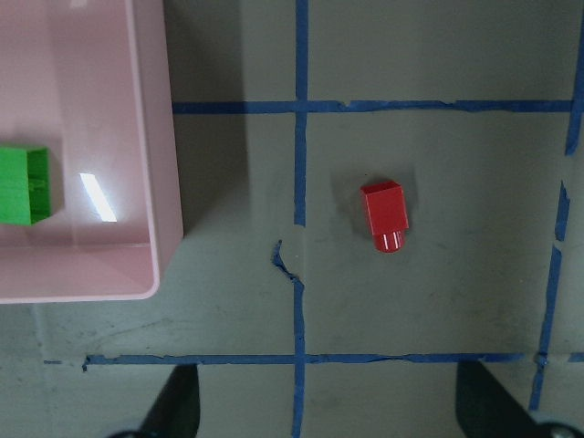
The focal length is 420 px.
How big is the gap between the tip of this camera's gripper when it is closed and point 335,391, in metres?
0.286

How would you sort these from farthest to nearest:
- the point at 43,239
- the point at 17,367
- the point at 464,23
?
the point at 17,367, the point at 43,239, the point at 464,23

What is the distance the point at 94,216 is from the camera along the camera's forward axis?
0.376 m

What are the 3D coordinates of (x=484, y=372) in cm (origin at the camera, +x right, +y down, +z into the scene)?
(6.0, 4.8, 13.3)

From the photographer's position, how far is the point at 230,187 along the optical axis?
0.373 metres

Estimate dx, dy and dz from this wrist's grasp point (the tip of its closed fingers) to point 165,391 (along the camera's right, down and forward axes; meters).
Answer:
(-0.050, -0.007, -0.035)

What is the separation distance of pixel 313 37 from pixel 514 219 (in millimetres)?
237

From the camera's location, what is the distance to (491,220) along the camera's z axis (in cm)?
38.1

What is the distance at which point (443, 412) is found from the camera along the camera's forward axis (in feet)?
1.404

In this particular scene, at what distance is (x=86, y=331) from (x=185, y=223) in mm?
148

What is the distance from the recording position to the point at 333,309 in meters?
0.401

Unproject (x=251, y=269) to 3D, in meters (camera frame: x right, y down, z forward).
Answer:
(-0.039, 0.047, 0.391)

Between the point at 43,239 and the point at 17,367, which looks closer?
the point at 43,239

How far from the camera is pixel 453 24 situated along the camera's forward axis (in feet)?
1.126

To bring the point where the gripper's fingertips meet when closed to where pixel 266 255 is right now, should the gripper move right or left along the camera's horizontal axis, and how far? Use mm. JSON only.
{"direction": "left", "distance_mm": 36}

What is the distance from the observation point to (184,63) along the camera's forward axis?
1.145ft

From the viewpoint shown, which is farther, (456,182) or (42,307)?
(42,307)

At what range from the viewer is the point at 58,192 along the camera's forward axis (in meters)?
0.371

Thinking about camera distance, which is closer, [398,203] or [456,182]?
[398,203]

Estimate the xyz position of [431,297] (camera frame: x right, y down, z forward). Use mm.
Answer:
(129, 74, 399)

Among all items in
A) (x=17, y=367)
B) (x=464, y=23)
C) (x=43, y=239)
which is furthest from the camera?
(x=17, y=367)

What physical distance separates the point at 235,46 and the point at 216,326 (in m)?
0.251

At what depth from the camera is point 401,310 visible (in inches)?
15.81

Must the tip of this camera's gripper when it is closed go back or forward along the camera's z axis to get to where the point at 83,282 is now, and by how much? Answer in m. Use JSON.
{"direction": "forward", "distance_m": 0.148}

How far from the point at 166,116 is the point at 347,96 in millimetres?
148

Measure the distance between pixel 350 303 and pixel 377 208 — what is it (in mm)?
103

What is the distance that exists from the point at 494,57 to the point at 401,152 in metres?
0.106
